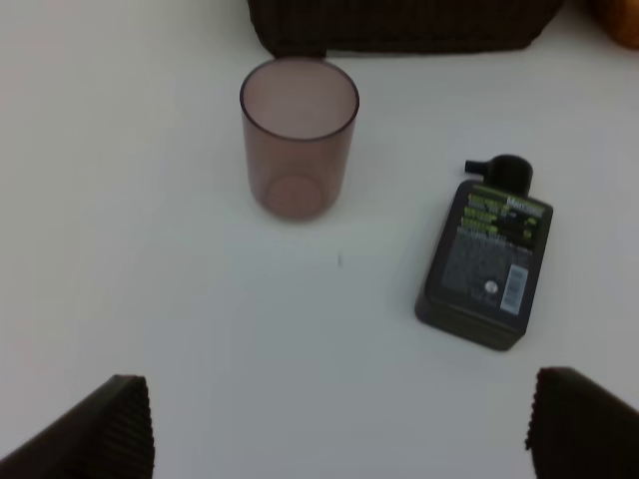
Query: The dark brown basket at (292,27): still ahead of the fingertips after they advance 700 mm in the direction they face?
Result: Nope
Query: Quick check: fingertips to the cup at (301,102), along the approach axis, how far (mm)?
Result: Approx. 295 mm
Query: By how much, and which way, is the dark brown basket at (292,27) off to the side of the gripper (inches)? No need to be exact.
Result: Left: 1 in
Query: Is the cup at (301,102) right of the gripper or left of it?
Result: Left
